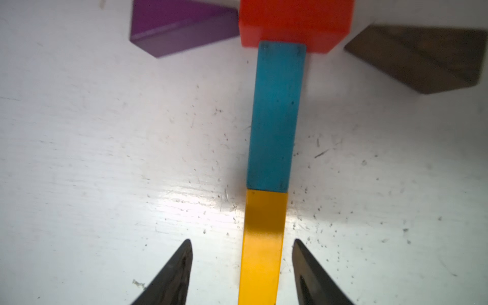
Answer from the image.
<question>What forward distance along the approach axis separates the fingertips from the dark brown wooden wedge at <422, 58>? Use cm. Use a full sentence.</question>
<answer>Along the tool axis, the dark brown wooden wedge at <422, 58> sits beyond the tool tip by 4.3 centimeters.</answer>
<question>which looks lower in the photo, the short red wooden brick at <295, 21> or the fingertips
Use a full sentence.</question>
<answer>In the photo, the fingertips appear lower than the short red wooden brick at <295, 21>.</answer>
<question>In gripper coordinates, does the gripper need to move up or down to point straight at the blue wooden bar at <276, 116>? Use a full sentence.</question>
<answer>For pointing at the blue wooden bar at <276, 116>, the required vertical shift in the gripper frame is up.</answer>
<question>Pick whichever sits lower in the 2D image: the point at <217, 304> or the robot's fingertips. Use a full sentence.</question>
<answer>In the 2D image, the point at <217, 304> appears lower than the robot's fingertips.</answer>
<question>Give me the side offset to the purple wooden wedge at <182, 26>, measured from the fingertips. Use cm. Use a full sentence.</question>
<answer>Lining my fingers up with the purple wooden wedge at <182, 26> takes a sideways move of 3.5 centimeters left.</answer>
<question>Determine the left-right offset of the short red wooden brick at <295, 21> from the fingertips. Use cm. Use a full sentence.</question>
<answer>The lateral move that lines the hand up with the short red wooden brick at <295, 21> is 2.7 centimeters right.</answer>
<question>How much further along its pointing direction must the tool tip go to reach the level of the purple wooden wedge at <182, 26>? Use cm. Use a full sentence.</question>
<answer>The forward offset of the purple wooden wedge at <182, 26> from the gripper's fingertips along the tool axis is 5.3 centimeters.</answer>
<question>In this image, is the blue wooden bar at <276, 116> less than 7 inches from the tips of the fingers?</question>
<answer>Yes</answer>
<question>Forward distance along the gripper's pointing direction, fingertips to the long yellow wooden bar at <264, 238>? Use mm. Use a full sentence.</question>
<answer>Only counting the approach direction, the long yellow wooden bar at <264, 238> is forward of the fingertip plane by 22 millimeters.</answer>
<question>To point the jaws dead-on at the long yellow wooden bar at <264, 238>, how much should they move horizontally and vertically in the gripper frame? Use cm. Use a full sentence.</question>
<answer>The alignment correction needed for the long yellow wooden bar at <264, 238> in gripper coordinates is 1.5 centimeters right and 2.0 centimeters down.</answer>
